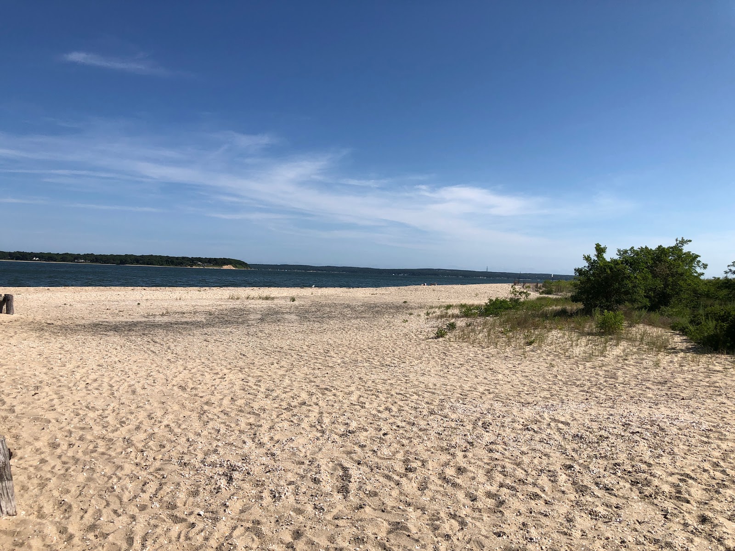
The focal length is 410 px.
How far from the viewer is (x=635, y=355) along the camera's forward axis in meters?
10.2

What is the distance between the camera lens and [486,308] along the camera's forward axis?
17.9 metres

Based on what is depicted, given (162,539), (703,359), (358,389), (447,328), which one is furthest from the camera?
(447,328)

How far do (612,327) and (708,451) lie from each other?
27.7ft

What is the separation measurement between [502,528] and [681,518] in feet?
5.31

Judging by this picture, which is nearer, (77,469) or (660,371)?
(77,469)

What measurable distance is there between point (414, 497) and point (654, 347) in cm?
989

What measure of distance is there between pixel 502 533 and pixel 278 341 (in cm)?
1007

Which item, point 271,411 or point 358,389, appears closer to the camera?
point 271,411

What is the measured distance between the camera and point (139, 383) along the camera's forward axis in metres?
7.95

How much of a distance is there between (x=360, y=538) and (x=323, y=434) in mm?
2195

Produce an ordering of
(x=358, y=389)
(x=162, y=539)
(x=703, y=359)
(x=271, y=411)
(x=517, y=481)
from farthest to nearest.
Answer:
(x=703, y=359), (x=358, y=389), (x=271, y=411), (x=517, y=481), (x=162, y=539)

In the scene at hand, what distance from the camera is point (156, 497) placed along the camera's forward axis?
4.09 metres

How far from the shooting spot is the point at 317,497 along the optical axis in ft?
13.5

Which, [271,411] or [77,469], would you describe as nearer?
[77,469]

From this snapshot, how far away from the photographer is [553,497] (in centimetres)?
402

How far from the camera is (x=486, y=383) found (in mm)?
8148

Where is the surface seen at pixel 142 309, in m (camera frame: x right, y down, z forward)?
(-11.21, 1.71, 20.53)

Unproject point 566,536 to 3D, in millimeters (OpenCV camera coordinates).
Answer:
(1678, 2200, 3469)

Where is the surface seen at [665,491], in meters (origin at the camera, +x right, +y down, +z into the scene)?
(2.96, 2.14, 4.09)

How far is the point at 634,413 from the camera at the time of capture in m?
6.23

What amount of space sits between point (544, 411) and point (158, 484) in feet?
17.7

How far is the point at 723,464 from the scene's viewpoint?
4547mm
